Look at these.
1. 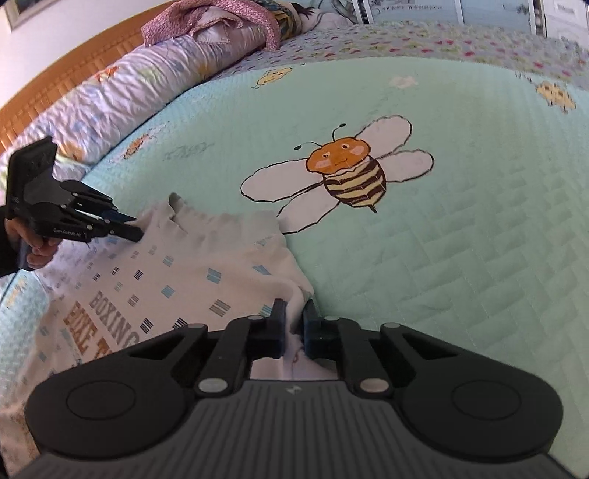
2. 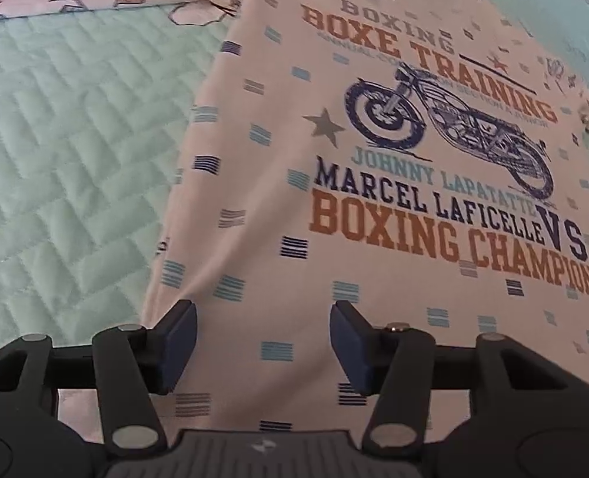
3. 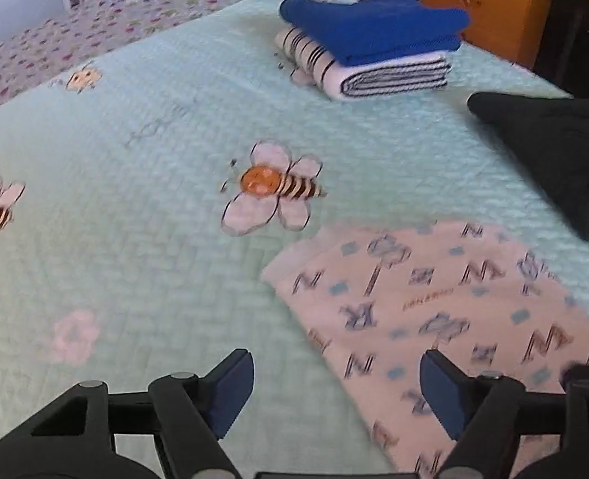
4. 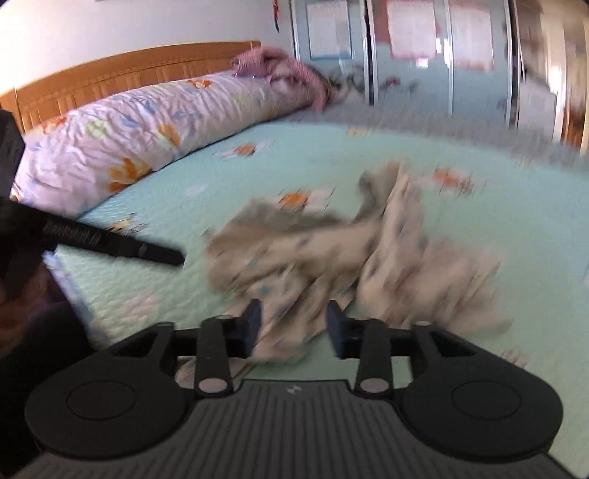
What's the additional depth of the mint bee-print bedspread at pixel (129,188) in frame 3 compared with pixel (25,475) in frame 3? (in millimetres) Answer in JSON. {"value_mm": 378}
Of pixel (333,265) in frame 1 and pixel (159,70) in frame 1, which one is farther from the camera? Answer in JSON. {"value": "pixel (159,70) in frame 1"}
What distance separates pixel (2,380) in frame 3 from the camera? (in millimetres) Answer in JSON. {"value_mm": 274}
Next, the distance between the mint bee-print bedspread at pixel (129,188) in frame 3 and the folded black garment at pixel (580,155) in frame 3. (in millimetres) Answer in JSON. {"value_mm": 500}
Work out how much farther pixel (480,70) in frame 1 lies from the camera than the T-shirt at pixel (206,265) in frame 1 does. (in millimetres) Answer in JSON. {"value_mm": 134}
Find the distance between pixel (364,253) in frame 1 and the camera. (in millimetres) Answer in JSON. {"value_mm": 173}
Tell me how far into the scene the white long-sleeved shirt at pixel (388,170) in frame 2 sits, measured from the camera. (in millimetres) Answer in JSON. {"value_mm": 240}
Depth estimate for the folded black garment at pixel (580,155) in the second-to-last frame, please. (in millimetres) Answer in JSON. {"value_mm": 384}
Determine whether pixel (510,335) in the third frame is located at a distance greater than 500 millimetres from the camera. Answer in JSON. {"value": false}
